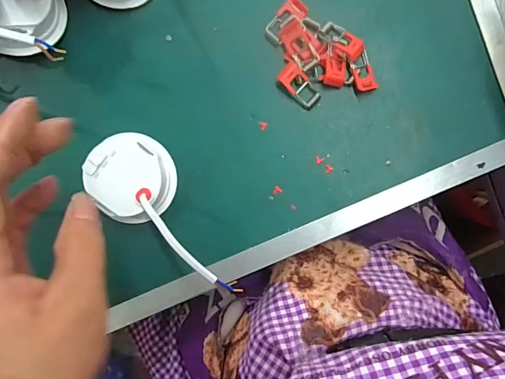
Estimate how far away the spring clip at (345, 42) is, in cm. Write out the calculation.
Edges: (320, 30), (362, 54)
Physical size ≈ 3.8 cm
Apparent size = √((362 − 320)² + (54 − 30)²) = 48 px
Focal length ≈ 380 px
Distance from the camera = focal length × physical size ÷ apparent size = 380 × 3.8 ÷ 48 = 30.1 cm
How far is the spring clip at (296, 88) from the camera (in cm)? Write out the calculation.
Edges: (282, 69), (317, 102)
Physical size ≈ 3.9 cm
Apparent size = √((317 − 282)² + (102 − 69)²) = 48 px
Distance from the camera = focal length × physical size ÷ apparent size = 380 × 3.9 ÷ 48 = 30.9 cm
